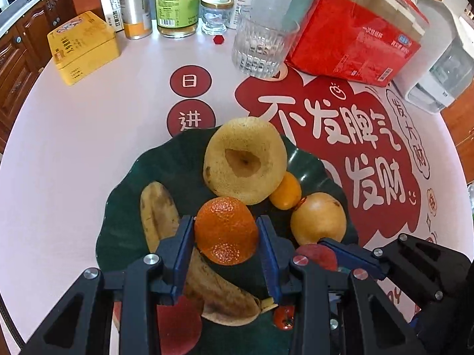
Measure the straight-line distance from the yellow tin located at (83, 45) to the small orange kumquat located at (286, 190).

About 12.8 inches.

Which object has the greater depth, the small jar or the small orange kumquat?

The small jar.

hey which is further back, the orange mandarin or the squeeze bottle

The squeeze bottle.

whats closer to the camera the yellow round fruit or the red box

The yellow round fruit.

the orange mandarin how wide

About 1.3 inches.

